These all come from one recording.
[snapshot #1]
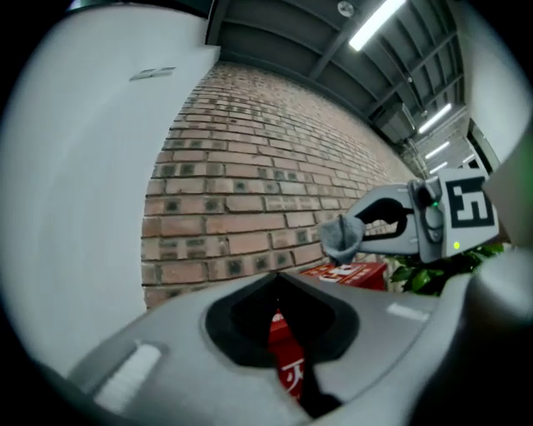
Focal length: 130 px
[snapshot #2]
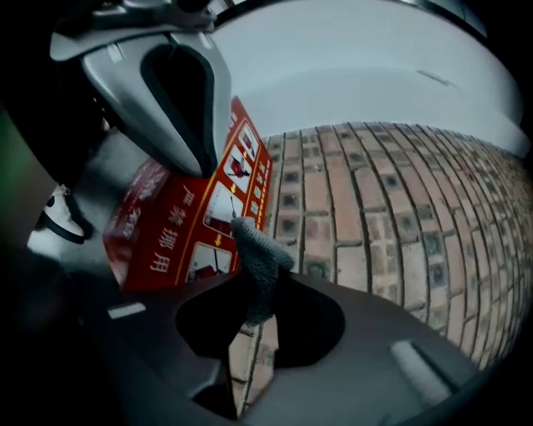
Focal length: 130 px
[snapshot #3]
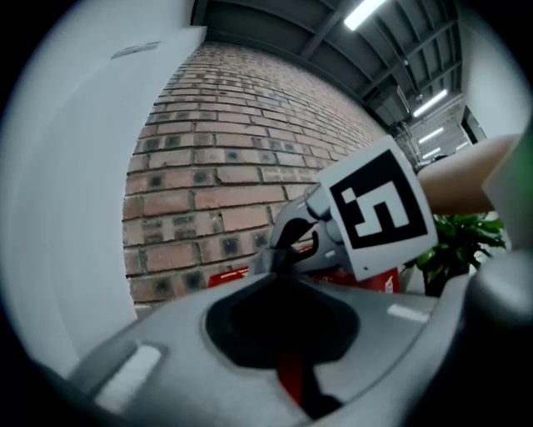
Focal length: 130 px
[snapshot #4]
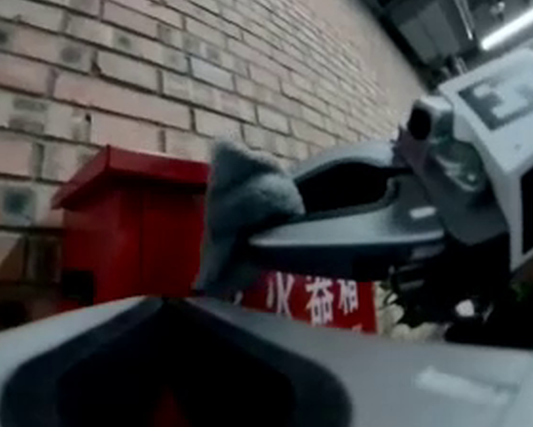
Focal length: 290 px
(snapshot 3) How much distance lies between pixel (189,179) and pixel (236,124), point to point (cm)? 24.6cm
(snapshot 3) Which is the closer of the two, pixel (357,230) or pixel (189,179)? pixel (357,230)
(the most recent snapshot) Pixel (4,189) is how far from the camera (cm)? 22.9cm
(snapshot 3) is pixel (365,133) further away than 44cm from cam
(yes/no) yes
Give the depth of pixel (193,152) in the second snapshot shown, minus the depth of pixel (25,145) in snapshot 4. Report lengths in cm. -19.0cm
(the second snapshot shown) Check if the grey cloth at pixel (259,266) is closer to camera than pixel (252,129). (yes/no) yes
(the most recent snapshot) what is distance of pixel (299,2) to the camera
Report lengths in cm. 106.1cm
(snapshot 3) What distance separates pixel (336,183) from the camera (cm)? 8.4cm
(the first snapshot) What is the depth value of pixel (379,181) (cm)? 87.6cm
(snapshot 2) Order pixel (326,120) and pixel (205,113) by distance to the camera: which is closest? pixel (205,113)
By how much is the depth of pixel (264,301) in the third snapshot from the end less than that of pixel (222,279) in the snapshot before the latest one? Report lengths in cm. 11.9cm
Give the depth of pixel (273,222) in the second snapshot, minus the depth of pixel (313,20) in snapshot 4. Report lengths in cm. -82.9cm
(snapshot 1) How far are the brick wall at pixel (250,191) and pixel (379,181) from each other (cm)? 112.1cm
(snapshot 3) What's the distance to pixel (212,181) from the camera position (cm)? 28.8cm
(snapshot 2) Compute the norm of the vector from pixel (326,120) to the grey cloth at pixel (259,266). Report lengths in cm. 51.1cm
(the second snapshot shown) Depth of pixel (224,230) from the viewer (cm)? 16.0cm
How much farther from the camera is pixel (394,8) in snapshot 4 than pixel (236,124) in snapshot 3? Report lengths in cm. 216.1cm
